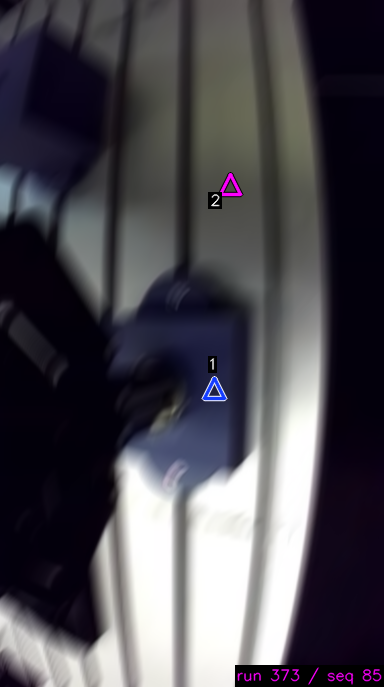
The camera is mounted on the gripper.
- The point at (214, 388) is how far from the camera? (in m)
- 0.176m
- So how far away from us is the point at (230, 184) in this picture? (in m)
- 0.197m
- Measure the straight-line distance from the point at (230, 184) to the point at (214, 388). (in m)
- 0.106m
